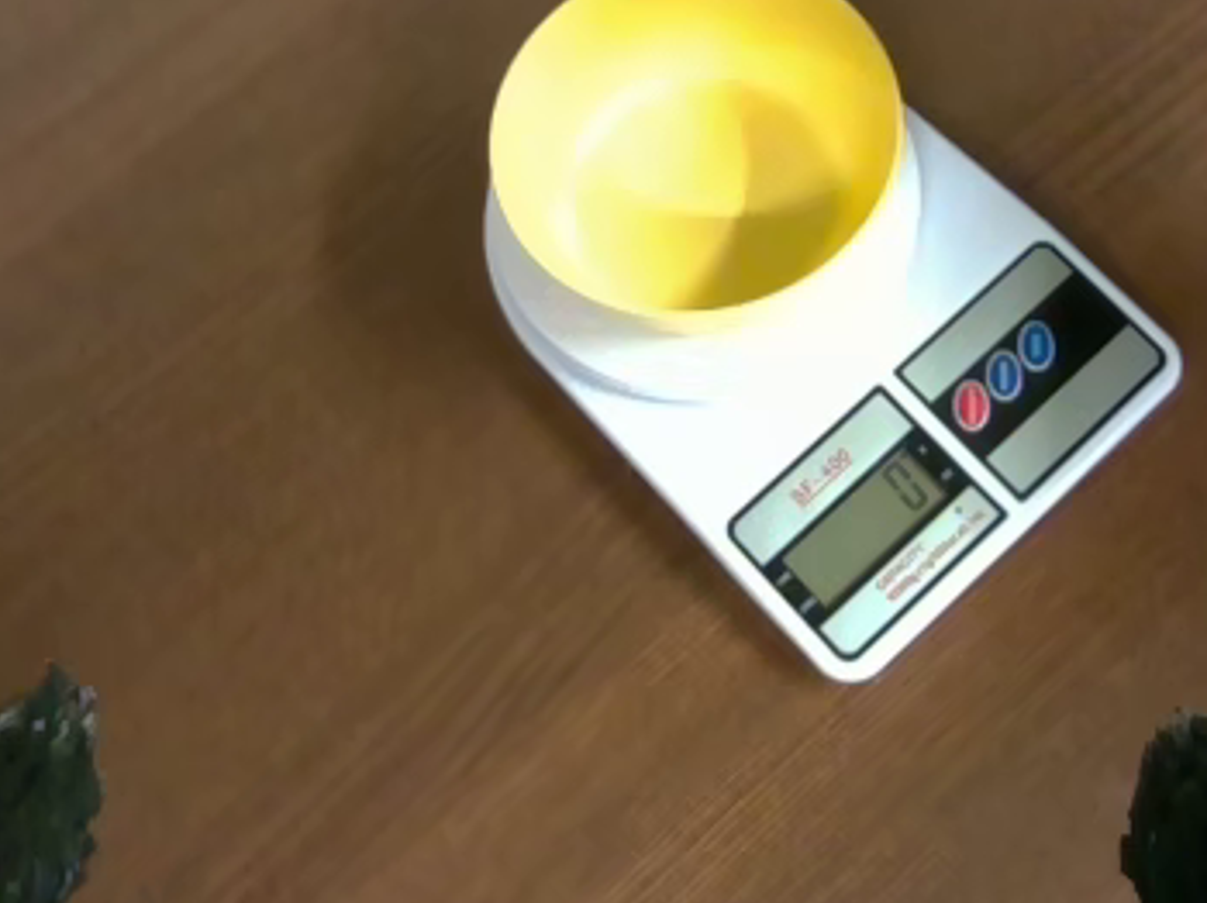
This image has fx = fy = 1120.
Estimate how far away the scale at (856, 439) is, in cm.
37.2
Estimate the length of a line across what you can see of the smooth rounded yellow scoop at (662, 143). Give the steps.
Real size: about 11.9 cm
Edges: (498, 198), (891, 67)
Size in the image = sqrt((891 - 498)^2 + (198 - 67)^2) = 414 px
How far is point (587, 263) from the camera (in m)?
0.36
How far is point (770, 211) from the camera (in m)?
0.36
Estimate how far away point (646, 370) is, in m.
0.35
